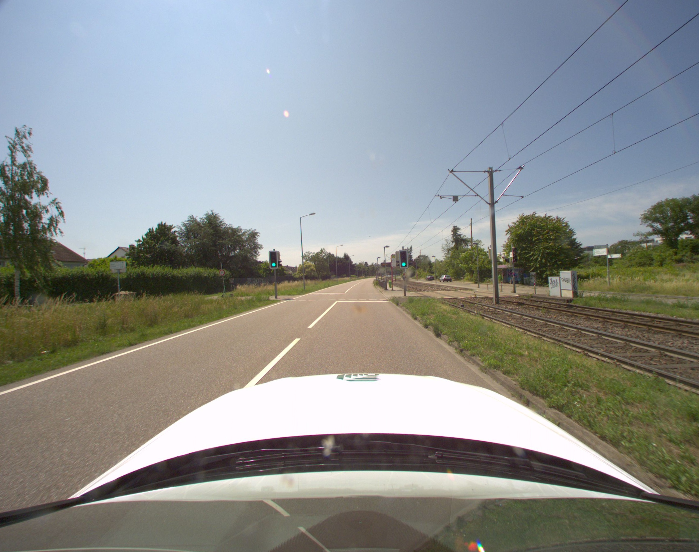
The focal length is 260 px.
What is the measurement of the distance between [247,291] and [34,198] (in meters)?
15.0

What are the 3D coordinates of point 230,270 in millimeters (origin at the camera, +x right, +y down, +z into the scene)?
(-19204, -600, 40438)

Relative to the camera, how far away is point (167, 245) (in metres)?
37.0

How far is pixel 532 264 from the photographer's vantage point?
28624 mm

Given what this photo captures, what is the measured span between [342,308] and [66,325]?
9.12 metres

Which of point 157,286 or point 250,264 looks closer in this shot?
point 157,286

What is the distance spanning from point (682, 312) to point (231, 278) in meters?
39.9

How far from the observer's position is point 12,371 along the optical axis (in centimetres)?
458

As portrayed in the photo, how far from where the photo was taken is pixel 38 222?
668 inches

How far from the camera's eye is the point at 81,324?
6.68m

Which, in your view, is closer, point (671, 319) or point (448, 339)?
point (448, 339)

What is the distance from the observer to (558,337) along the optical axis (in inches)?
249

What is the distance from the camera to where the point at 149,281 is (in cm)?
2544

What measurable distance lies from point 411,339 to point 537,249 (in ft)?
93.8

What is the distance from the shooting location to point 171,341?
6.68 m

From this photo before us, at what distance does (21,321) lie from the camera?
5.78 metres

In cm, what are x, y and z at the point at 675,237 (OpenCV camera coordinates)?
(6528, -738, 5323)

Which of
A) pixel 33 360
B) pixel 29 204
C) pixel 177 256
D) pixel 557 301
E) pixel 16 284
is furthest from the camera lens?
pixel 177 256

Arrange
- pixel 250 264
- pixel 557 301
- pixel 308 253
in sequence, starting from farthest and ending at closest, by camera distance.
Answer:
1. pixel 308 253
2. pixel 250 264
3. pixel 557 301

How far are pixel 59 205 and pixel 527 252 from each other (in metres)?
41.1

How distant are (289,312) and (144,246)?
35868mm

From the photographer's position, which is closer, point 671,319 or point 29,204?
point 671,319

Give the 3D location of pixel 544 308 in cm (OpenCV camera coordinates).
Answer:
(855, 150, 1174)
